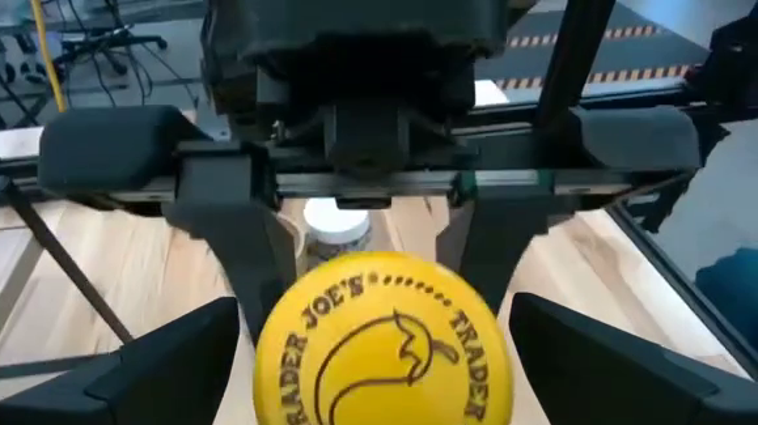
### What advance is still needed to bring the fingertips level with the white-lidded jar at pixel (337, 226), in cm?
The along-axis distance from the fingertips to the white-lidded jar at pixel (337, 226) works out to 17.5 centimetres.

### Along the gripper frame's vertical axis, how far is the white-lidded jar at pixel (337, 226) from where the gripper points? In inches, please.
The up/down move of the end effector in its own frame that lines it up with the white-lidded jar at pixel (337, 226) is 1.3 inches down.

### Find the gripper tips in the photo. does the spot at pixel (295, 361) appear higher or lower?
The spot at pixel (295, 361) is lower in the photo.

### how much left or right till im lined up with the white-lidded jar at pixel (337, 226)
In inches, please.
Seen from the wrist camera, the white-lidded jar at pixel (337, 226) is offset from the fingertips by 0.6 inches to the left.

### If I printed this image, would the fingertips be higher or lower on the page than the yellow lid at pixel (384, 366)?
In the image, the fingertips appear higher than the yellow lid at pixel (384, 366).

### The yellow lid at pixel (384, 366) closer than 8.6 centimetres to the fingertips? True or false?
True.

